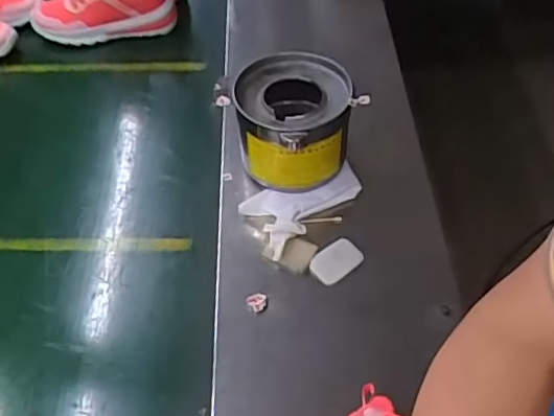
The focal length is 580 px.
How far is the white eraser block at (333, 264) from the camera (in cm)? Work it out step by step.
Opposite edges: (315, 277), (355, 245)
Physical size: about 5.9 cm
Size in pixels = sqrt((355 - 315)^2 + (277 - 245)^2) = 51 px
Distance = focal length * physical size / size in pixels = 580 * 5.9 / 51 = 67.1 cm
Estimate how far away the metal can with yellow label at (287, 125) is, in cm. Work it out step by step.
Opposite edges: (292, 52), (292, 191)
Physical size: about 17.7 cm
Size in pixels = 191 - 52 = 139 px
Distance = focal length * physical size / size in pixels = 580 * 17.7 / 139 = 73.9 cm
